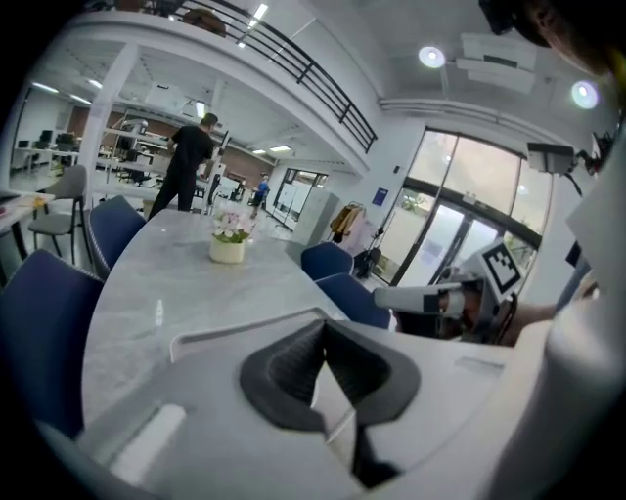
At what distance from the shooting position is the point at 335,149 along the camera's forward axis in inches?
117.40

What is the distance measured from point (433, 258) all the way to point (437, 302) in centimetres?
374.3

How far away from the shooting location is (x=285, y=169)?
20.581ft

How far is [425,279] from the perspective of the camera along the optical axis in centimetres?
299.4

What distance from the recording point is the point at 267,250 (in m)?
0.742

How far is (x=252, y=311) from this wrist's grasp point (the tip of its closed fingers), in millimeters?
331

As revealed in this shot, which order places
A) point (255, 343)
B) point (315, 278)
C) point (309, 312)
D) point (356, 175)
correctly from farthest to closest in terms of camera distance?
point (356, 175) > point (315, 278) > point (309, 312) > point (255, 343)

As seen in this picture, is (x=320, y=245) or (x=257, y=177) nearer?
(x=320, y=245)

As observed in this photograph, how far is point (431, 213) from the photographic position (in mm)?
3003

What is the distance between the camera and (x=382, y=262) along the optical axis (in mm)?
3672

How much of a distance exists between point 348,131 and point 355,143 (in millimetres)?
417

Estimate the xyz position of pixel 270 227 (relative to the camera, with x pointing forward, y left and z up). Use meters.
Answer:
(4.952, 1.736, 0.711)

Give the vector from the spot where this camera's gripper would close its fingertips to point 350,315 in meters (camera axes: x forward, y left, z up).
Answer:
(0.418, -0.107, -0.209)

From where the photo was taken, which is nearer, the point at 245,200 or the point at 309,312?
the point at 309,312

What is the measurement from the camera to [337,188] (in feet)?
14.908

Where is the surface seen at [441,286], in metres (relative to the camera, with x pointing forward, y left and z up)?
(0.145, -0.145, -0.047)

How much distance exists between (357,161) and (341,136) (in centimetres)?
93.8

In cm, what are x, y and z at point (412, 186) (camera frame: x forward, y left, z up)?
(331.8, -238.1, 159.9)

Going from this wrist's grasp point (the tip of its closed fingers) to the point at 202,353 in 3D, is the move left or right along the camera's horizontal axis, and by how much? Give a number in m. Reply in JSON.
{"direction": "left", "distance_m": 0.216}

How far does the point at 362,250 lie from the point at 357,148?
255.9 cm

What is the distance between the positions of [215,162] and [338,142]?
2533 millimetres

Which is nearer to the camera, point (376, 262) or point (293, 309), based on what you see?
point (293, 309)

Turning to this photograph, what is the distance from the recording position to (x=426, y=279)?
9.784 ft

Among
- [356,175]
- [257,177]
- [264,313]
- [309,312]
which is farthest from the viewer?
[257,177]

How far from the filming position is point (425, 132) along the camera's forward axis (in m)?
3.058

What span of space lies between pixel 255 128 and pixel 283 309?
553.4 centimetres

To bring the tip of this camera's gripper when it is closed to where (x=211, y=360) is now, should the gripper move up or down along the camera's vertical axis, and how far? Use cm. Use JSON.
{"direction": "down", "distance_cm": 14.5}
